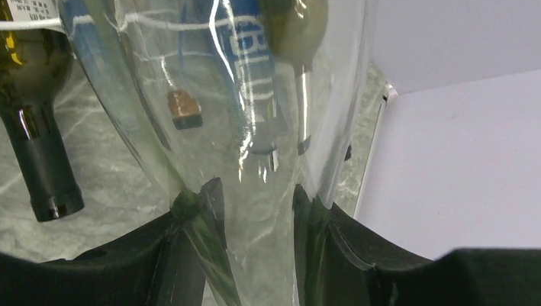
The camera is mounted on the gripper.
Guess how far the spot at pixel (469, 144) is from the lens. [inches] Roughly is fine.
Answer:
The spot at pixel (469, 144) sits about 19 in away.
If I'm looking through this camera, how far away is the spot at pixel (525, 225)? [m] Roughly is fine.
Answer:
About 0.39 m.
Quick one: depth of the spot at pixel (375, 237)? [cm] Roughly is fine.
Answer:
Around 9 cm.
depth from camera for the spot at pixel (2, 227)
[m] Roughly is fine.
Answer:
0.24 m or so.
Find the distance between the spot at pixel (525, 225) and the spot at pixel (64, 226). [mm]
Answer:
Somewhere around 487 mm.
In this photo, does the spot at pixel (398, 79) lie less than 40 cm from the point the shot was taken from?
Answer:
No.
